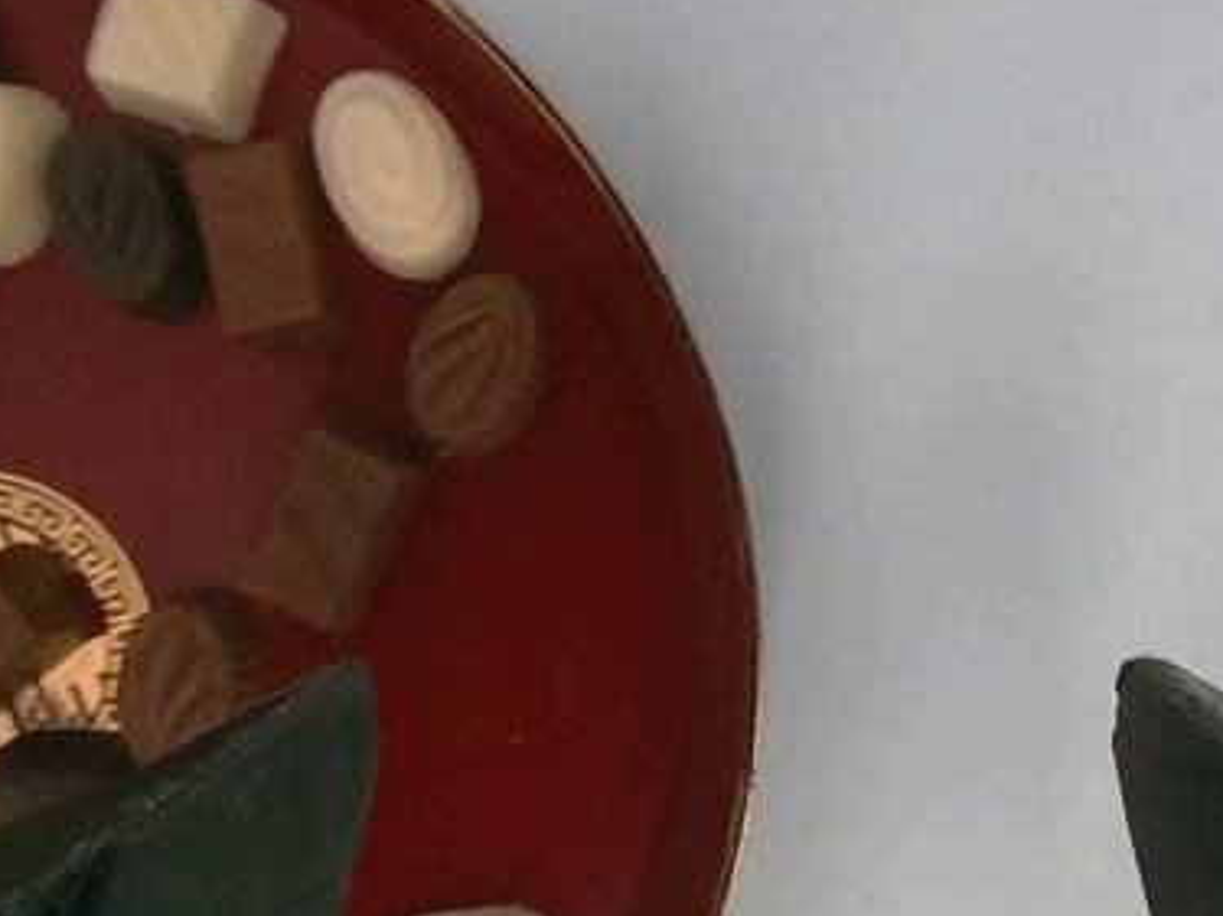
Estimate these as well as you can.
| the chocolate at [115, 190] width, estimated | 0.9 in |
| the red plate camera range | 9.7 in |
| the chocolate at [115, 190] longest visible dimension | 1.3 in |
